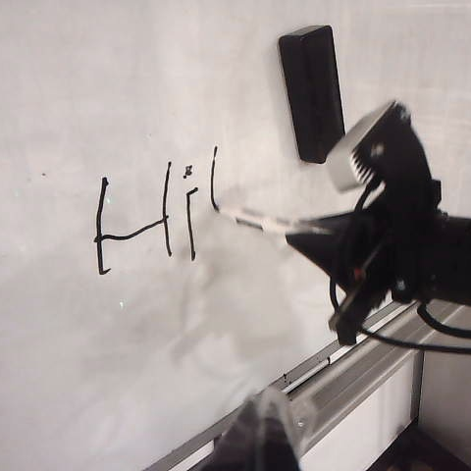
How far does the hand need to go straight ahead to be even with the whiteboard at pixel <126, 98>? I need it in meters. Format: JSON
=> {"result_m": 0.26}
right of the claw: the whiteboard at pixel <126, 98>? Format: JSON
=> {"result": false}
